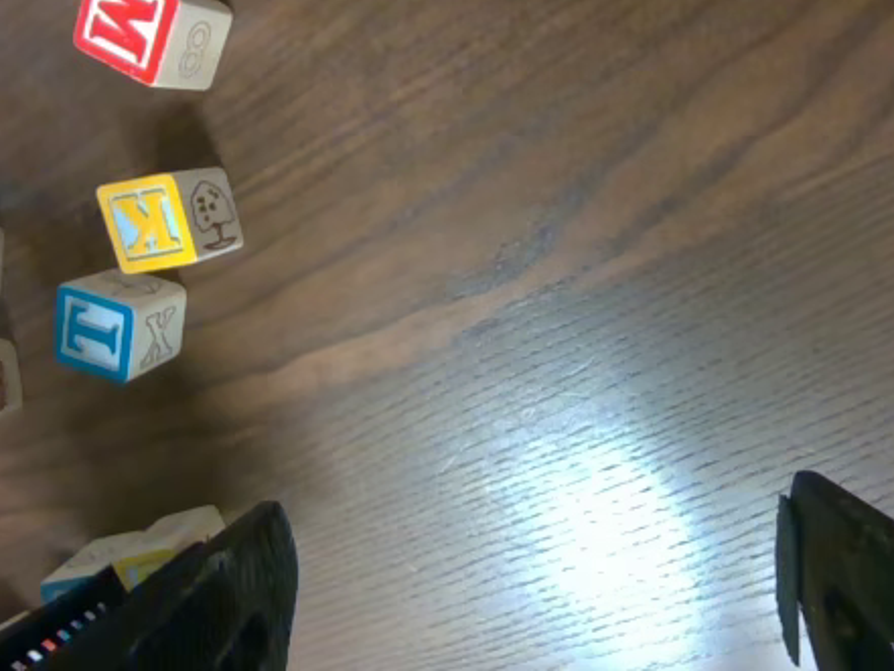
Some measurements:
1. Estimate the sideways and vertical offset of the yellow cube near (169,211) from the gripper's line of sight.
left by 4.6 inches, up by 0.4 inches
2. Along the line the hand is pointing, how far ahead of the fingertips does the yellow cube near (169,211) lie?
5.3 inches
